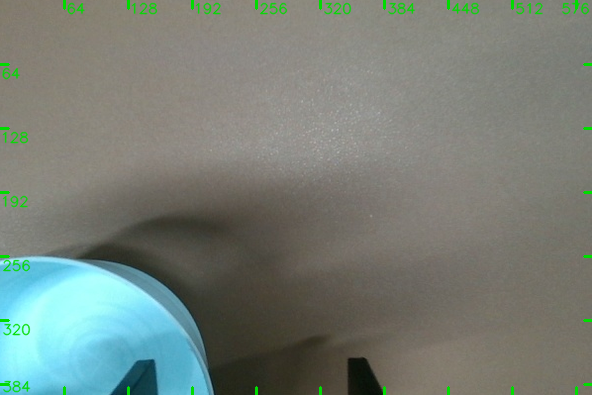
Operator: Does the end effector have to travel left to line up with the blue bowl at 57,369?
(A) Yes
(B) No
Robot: (A) Yes
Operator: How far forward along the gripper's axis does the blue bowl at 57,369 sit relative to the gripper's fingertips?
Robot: 19 mm.
